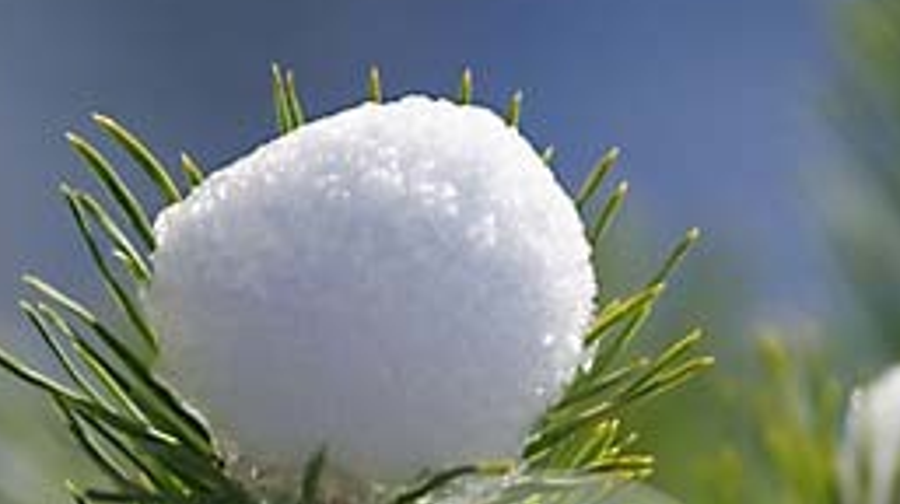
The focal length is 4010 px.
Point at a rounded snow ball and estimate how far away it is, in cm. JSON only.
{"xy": [372, 299], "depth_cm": 56.7}
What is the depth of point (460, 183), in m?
0.577
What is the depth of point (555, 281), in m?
0.582
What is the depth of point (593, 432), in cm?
59.8
